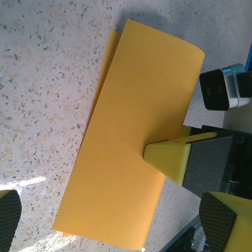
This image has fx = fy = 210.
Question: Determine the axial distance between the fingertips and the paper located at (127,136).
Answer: 9.3 centimeters

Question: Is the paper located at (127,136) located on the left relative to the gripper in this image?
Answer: no

